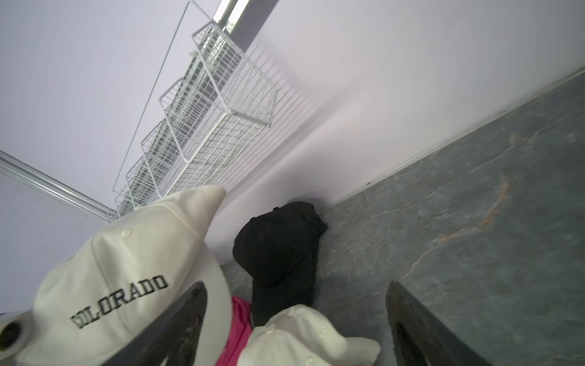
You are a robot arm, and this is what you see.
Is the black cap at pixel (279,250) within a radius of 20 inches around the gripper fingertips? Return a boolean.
True
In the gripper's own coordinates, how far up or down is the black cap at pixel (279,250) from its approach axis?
Down: 8.2 inches
